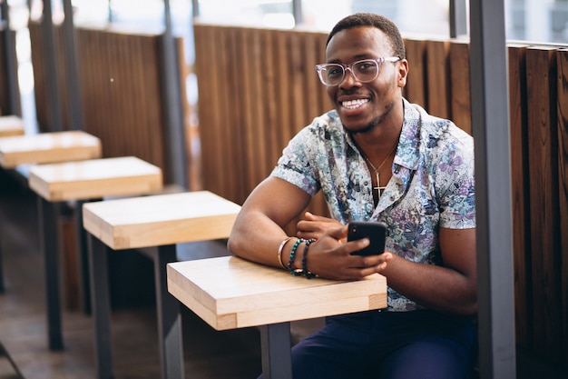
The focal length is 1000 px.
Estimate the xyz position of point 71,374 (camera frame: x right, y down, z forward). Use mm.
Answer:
(-922, 798, 4316)

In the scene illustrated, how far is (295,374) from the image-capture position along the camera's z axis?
255cm

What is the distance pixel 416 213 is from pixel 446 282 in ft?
0.69

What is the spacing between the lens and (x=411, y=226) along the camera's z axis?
2.53 metres

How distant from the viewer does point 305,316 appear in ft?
7.20

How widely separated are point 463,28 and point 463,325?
117cm

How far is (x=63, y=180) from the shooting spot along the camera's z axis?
13.8 feet

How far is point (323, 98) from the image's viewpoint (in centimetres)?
420

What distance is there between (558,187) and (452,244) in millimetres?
504

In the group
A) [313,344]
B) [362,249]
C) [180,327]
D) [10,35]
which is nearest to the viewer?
[362,249]

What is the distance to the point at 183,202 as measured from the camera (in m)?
3.57

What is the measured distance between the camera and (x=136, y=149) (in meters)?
6.84

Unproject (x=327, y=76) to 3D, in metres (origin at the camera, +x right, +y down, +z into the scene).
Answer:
(0.11, -0.30, 2.63)

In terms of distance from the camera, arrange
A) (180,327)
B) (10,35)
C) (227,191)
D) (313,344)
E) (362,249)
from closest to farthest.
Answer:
(362,249) < (313,344) < (180,327) < (227,191) < (10,35)

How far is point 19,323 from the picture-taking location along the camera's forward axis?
520cm

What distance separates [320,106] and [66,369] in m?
1.60

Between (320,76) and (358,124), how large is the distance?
0.18m

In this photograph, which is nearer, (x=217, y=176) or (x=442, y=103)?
(x=442, y=103)

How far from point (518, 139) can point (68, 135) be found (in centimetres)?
328

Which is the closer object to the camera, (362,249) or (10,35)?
(362,249)

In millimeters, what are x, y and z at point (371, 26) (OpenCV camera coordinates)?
(226, -418, 2566)

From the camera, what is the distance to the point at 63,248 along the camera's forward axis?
17.6 ft

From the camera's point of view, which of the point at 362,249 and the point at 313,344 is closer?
the point at 362,249
